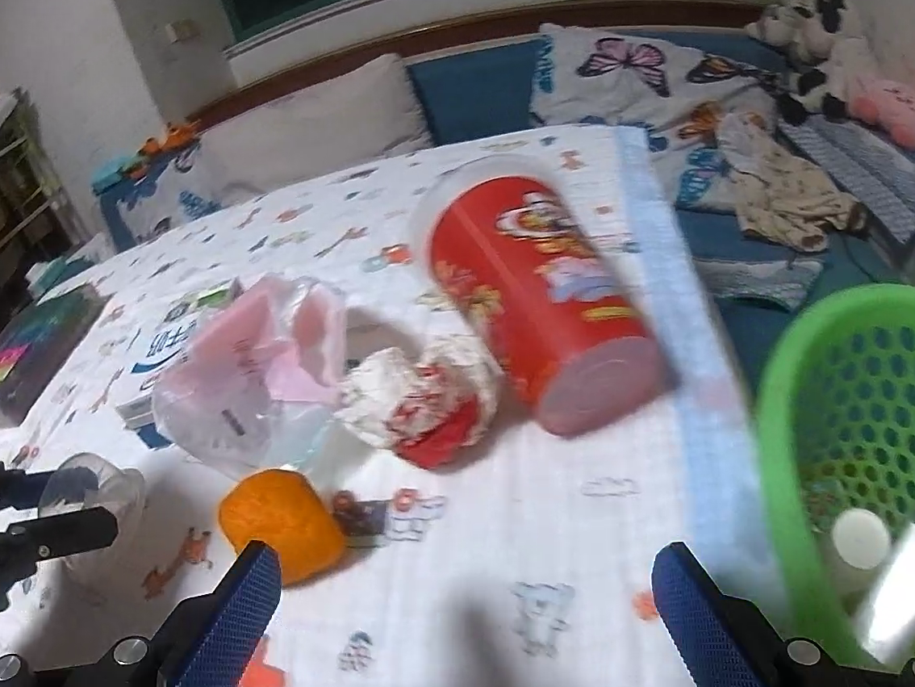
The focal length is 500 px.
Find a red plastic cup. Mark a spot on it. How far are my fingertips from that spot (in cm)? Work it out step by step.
Where the fingertips would meet: at (470, 547), depth ≈ 12.9 cm
Red plastic cup: at (495, 233), depth ≈ 19.7 cm
Forward = object depth - fingertip depth = 19.7 - 12.9 = 6.8 cm
Right of the fingertips ≈ 1.1 cm
Down from the fingertips ≈ -11.0 cm
Straight-line distance = √(forward² + right² + down²) = √(6.8² + 1.1² + (-11.0)²) = 13.0 cm
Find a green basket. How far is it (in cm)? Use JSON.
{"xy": [881, 412], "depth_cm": 24.5}
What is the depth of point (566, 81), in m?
0.935
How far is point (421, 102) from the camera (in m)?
1.092
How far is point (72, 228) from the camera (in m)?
1.535
